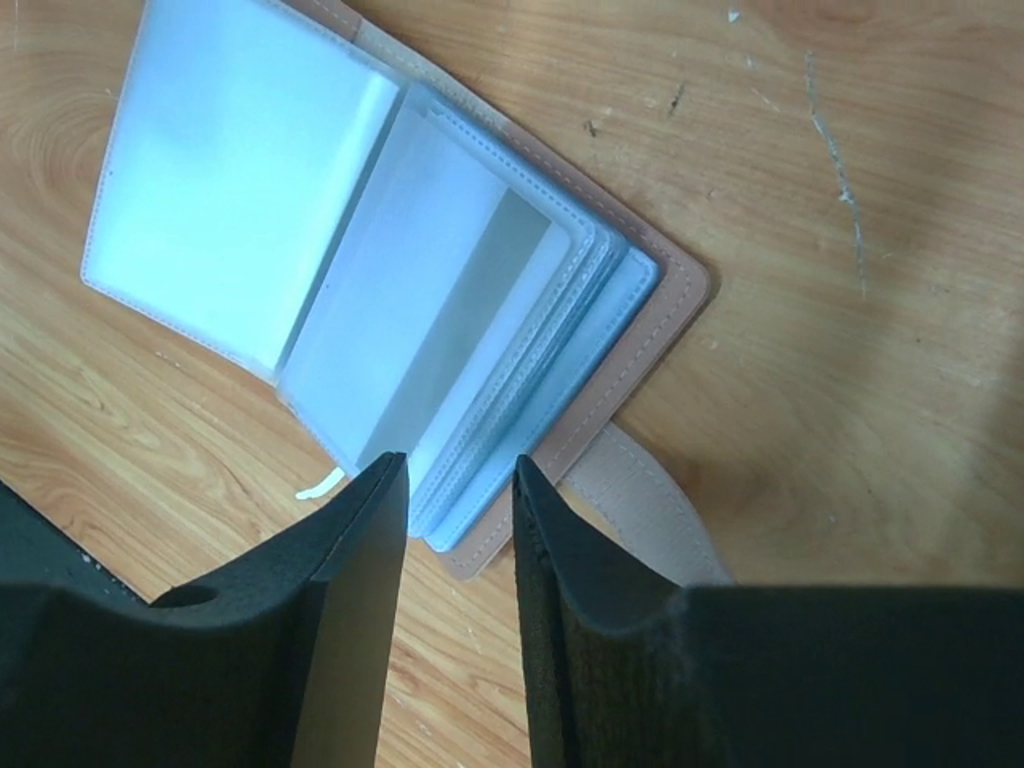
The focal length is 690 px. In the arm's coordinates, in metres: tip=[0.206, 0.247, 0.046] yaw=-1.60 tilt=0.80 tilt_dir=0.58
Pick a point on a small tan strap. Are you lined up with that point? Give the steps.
Small tan strap: at (616, 476)
Going straight down, the gripper lands at: (497, 445)
Gap right in the picture ~ 0.025 m
Gap up in the picture ~ -0.007 m
Picture right, in the arm's axes = (cos(yaw), sin(yaw)) = (cos(-1.60), sin(-1.60)) = (-0.029, -1.000)
Picture up, in the arm's axes = (-sin(yaw), cos(yaw)) = (1.000, -0.029)
Move = gap right * picture right + gap up * picture up = 0.025 * (-0.029, -1.000) + (-0.007) * (1.000, -0.029) = (-0.008, -0.025) m
Target = tip + move = (0.206, 0.247) + (-0.008, -0.025) = (0.198, 0.222) m
Distance to move = sqrt((-0.008)**2 + (-0.025)**2) = 0.026 m
Lined up (within 0.02 m)? 0.026 >= 0.02, so no
